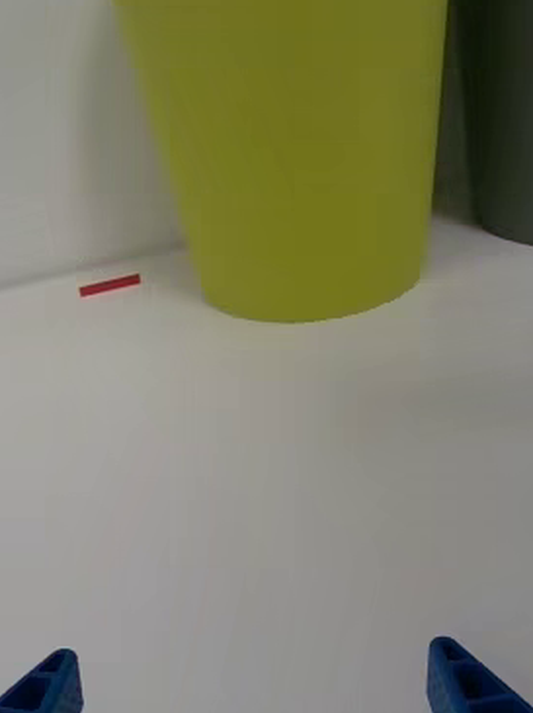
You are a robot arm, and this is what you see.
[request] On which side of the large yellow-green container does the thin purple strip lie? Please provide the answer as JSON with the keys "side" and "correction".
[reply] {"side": "left", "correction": "The thin strip is red, not purple."}
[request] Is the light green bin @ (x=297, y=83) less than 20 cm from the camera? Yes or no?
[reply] no
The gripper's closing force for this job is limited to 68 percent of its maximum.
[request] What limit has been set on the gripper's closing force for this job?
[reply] The closing force is limited to 68 percent of its maximum.
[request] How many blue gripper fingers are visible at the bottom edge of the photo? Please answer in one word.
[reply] Two
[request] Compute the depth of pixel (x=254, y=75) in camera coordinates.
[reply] approximately 40.6 cm
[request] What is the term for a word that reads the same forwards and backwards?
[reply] A palindrome
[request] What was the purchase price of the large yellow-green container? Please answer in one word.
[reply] Unknown
